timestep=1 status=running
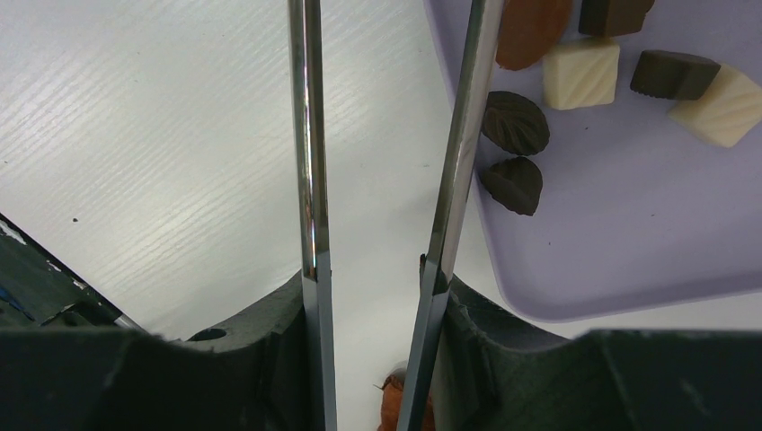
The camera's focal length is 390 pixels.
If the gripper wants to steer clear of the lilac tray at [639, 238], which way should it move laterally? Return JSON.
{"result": "left"}
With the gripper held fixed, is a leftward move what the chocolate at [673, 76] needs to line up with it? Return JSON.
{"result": true}
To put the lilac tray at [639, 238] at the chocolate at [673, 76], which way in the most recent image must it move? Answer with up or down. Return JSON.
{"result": "up"}
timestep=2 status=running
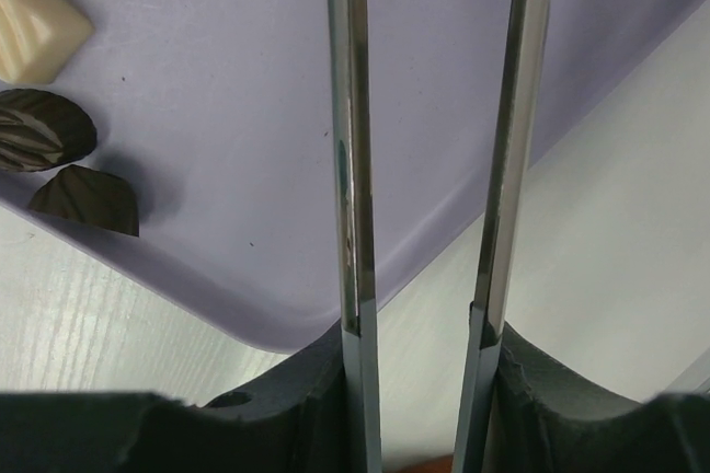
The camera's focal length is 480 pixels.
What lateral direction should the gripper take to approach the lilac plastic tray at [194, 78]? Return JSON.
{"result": "left"}
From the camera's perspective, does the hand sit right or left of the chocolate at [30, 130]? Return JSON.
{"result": "right"}
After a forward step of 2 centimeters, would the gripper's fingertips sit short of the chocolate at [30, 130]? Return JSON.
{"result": true}
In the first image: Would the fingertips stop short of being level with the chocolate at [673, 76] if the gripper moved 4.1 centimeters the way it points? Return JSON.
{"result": true}
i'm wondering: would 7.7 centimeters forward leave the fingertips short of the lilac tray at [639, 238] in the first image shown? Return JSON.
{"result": false}
